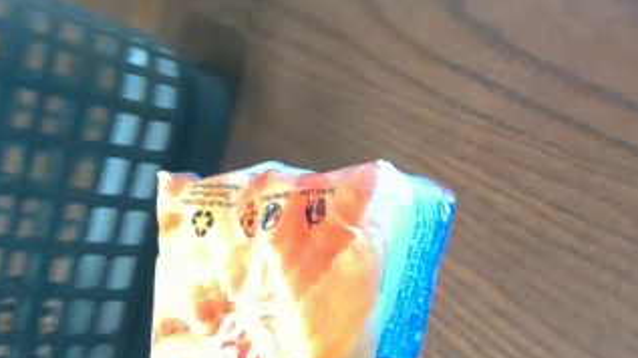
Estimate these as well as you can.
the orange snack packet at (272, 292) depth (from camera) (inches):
3.9
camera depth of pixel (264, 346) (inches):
3.9
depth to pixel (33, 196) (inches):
16.8
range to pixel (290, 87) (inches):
16.4
